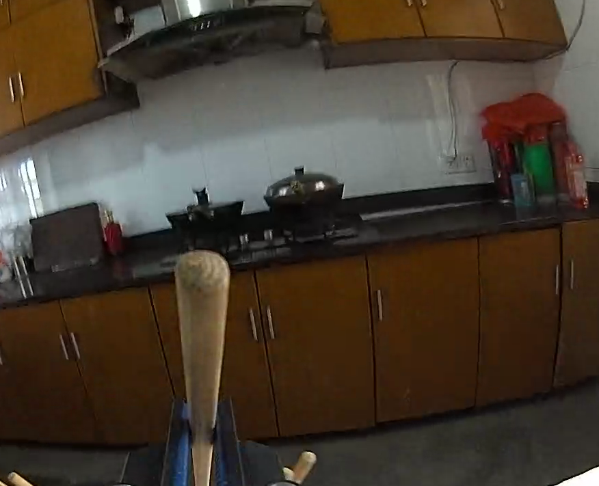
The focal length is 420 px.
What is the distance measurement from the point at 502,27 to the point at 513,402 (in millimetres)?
1551

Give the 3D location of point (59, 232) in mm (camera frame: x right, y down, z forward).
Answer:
(-1183, -81, 1865)

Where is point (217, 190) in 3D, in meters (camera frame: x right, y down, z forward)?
(-0.374, -0.247, 1.926)

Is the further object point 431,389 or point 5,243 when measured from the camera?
point 5,243

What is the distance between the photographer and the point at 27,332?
141.3 cm

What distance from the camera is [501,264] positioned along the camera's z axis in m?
1.405

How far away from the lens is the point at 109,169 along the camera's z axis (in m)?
1.904

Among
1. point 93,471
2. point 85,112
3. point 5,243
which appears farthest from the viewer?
point 5,243

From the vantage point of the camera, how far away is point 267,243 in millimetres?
1527

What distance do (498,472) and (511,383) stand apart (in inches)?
15.89

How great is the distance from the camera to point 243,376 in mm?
1460

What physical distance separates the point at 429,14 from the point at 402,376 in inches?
55.05

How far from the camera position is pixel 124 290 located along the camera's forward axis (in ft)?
4.588

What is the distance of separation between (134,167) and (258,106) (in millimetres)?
660

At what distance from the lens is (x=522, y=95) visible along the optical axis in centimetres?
187.4

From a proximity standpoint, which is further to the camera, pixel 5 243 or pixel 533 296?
pixel 5 243

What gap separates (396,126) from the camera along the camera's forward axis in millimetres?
1903

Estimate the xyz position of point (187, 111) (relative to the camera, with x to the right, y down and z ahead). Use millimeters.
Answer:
(-496, -629, 1877)

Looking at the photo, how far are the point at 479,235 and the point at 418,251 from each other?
0.240m

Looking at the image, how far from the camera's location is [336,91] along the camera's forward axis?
188.0 cm

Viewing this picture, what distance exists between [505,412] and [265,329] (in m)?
1.066

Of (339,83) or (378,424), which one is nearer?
(378,424)

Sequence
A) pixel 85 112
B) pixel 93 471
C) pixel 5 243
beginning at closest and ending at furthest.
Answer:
pixel 93 471
pixel 85 112
pixel 5 243
